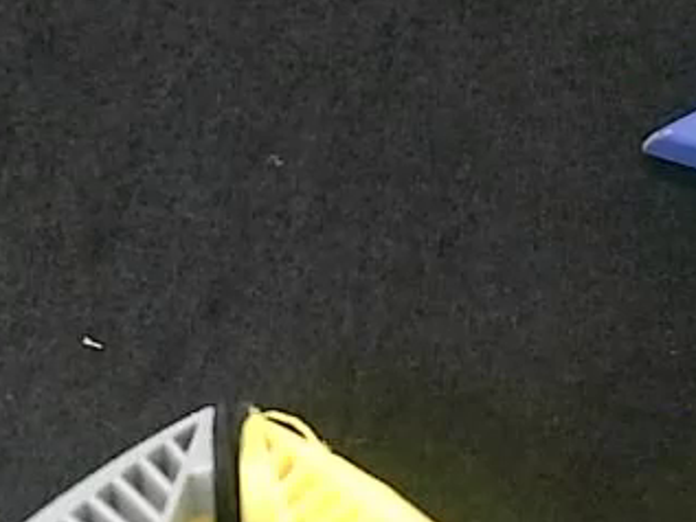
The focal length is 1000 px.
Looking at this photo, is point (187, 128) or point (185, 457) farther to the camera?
point (187, 128)

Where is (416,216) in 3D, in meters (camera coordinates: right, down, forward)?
(0.012, -0.008, 0.175)

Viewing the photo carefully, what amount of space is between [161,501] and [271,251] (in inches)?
2.57

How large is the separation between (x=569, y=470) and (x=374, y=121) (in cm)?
6.9

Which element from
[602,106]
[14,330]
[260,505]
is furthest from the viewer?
[602,106]

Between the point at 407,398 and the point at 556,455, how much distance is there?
26mm

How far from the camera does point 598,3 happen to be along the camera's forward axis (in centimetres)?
19.2

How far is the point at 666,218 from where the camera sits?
180 millimetres

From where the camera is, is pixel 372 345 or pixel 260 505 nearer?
pixel 260 505

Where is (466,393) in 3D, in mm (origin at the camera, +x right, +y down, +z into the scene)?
(20, 22, 166)

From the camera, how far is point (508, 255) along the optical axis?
175 mm

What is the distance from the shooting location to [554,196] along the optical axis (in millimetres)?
179

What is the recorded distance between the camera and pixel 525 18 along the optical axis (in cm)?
19.0

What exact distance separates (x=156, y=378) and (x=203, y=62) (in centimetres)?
5.9

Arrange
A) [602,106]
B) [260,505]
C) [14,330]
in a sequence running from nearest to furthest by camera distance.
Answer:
1. [260,505]
2. [14,330]
3. [602,106]

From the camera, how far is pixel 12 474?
0.154 metres

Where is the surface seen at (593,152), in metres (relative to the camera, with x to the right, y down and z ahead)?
(0.044, -0.019, 0.182)

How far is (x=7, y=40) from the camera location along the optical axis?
0.178 m

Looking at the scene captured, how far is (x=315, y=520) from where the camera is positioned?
110mm

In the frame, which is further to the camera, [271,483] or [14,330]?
[14,330]

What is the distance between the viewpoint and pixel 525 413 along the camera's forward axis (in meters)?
0.166

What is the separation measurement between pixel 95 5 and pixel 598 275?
102mm

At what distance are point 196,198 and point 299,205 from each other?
1.8 cm
